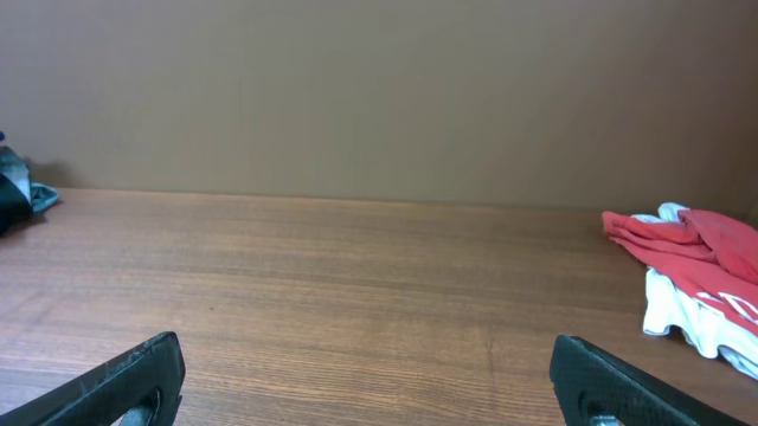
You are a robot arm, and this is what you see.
Question: my fingertips and the white garment at (714, 335), less than 7.7 inches apart? Answer yes or no.
Answer: No

